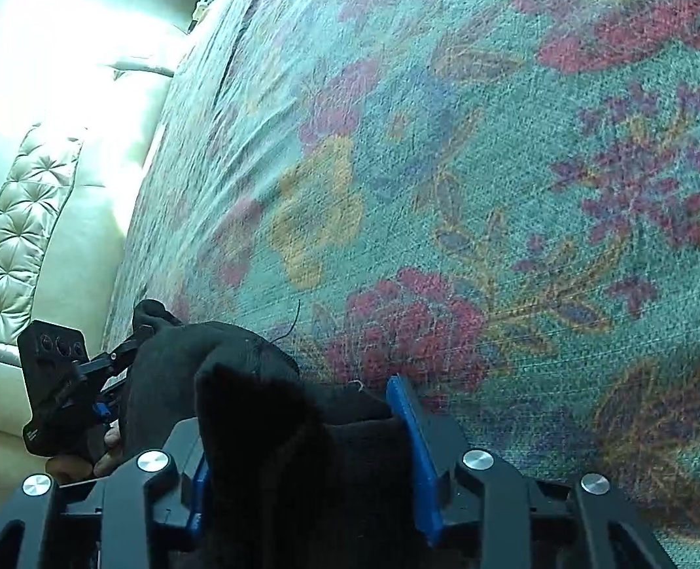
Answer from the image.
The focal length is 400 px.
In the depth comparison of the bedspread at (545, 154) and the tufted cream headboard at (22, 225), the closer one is the bedspread.
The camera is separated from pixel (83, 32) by 141.7 centimetres.
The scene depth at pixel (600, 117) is 8.1 centimetres.
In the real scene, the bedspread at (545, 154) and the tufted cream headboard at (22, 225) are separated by 159.0 centimetres, point to point.
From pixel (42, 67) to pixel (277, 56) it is 196.2 centimetres.
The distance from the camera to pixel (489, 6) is 11.7 centimetres.
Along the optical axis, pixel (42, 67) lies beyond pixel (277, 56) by 101.9 centimetres.
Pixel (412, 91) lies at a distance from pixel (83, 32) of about 221.9 centimetres.
